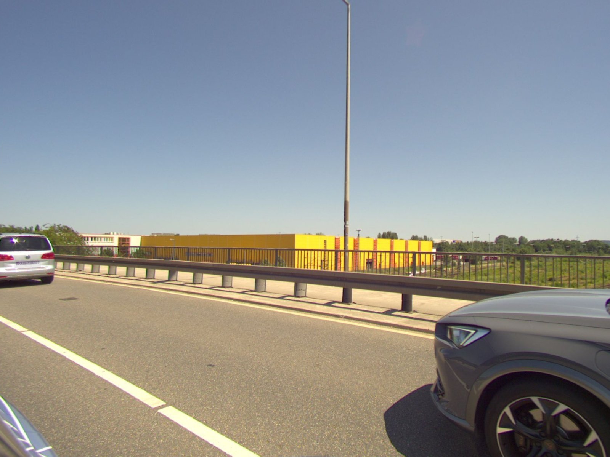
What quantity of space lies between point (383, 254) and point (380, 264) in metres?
0.26

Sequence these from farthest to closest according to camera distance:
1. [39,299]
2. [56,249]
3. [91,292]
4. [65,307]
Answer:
[56,249] > [91,292] > [39,299] > [65,307]

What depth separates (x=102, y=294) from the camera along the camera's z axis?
10.5 m

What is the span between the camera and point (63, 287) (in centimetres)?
1226

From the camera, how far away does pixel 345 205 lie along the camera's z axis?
11320mm

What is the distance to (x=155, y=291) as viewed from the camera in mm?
10808

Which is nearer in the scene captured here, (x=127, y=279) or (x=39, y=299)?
(x=39, y=299)

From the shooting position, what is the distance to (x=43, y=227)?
6534cm

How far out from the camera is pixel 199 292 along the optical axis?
996cm

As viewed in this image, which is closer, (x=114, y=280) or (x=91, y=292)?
(x=91, y=292)

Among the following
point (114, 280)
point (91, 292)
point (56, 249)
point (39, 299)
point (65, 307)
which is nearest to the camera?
point (65, 307)

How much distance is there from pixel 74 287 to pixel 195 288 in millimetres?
4412

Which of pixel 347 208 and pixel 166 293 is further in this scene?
pixel 347 208

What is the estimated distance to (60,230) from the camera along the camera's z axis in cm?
6711

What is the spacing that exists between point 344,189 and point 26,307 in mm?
8377

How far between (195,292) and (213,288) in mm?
701

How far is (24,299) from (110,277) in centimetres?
474

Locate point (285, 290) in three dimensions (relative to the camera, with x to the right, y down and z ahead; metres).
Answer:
(-0.50, 1.61, 10.20)

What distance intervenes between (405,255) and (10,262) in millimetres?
10844

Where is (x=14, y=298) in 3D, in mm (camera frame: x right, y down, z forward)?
(-7420, 1724, 9954)

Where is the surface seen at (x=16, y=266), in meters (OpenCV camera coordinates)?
(-8.14, 1.05, 11.02)

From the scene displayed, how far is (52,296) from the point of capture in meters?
10.1

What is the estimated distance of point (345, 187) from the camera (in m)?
11.4
